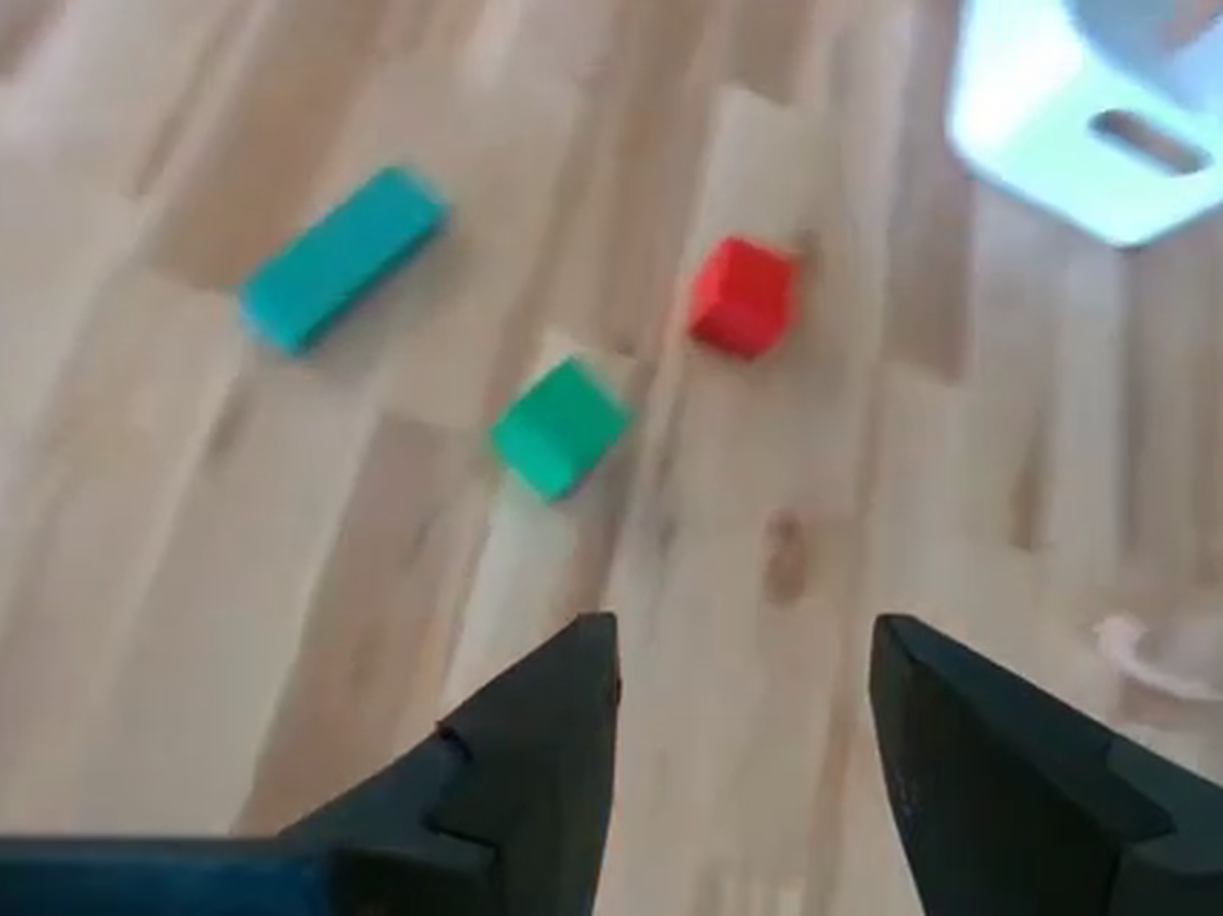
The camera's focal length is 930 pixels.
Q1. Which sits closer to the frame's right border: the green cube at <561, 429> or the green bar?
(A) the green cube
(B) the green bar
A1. (A) the green cube

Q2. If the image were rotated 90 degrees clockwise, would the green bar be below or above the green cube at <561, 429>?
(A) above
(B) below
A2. (A) above

